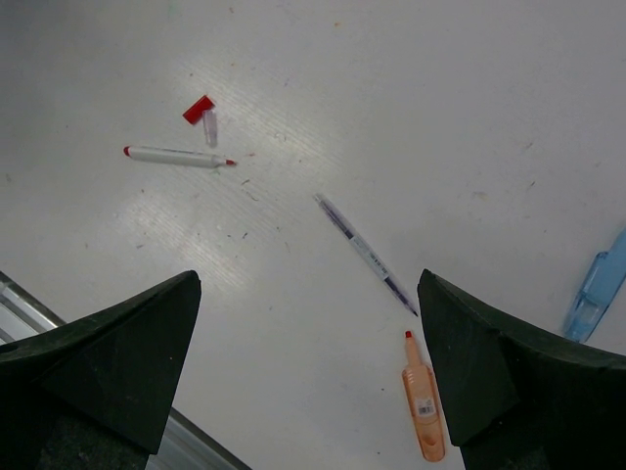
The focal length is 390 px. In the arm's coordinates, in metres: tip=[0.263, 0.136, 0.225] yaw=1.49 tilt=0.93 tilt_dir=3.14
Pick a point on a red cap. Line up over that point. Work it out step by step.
Red cap: pixel (202, 105)
Where the gripper would land: (341, 264)
Offset right in the image ≈ -0.136 m
Offset up in the image ≈ 0.157 m
Image right, in the arm's axes = (cos(yaw), sin(yaw)) = (cos(1.49), sin(1.49)) = (0.081, 0.997)
Image up, in the arm's axes = (-sin(yaw), cos(yaw)) = (-0.997, 0.081)
Move = offset right × image right + offset up × image up = -0.136 × (0.081, 0.997) + 0.157 × (-0.997, 0.081) = (-0.168, -0.123) m
Target = tip + move = (0.263, 0.136) + (-0.168, -0.123) = (0.095, 0.013) m
Length of the move = √((-0.168)² + (-0.123)²) = 0.208 m
Lined up before moving (within 0.02 m)? 0.208 ≥ 0.02, so no
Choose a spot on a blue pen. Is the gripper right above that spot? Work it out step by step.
Blue pen: pixel (607, 271)
Where the gripper would land: (341, 264)
Offset right in the image ≈ 0.231 m
Offset up in the image ≈ -0.006 m
Image right, in the arm's axes = (cos(yaw), sin(yaw)) = (cos(1.49), sin(1.49)) = (0.081, 0.997)
Image up, in the arm's axes = (-sin(yaw), cos(yaw)) = (-0.997, 0.081)
Move = offset right × image right + offset up × image up = 0.231 × (0.081, 0.997) + (-0.006) × (-0.997, 0.081) = (0.025, 0.230) m
Target = tip + move = (0.263, 0.136) + (0.025, 0.230) = (0.288, 0.366) m
Length of the move = √(0.025² + 0.230²) = 0.231 m
Lined up (within 0.02 m)? 0.231 ≥ 0.02, so no
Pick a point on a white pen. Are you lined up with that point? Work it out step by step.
White pen: pixel (144, 154)
Where the gripper would land: (341, 264)
Offset right in the image ≈ -0.195 m
Offset up in the image ≈ 0.109 m
Image right, in the arm's axes = (cos(yaw), sin(yaw)) = (cos(1.49), sin(1.49)) = (0.081, 0.997)
Image up, in the arm's axes = (-sin(yaw), cos(yaw)) = (-0.997, 0.081)
Move = offset right × image right + offset up × image up = -0.195 × (0.081, 0.997) + 0.109 × (-0.997, 0.081) = (-0.124, -0.186) m
Target = tip + move = (0.263, 0.136) + (-0.124, -0.186) = (0.139, -0.050) m
Length of the move = √((-0.124)² + (-0.186)²) = 0.224 m
Lined up (within 0.02 m)? 0.224 ≥ 0.02, so no
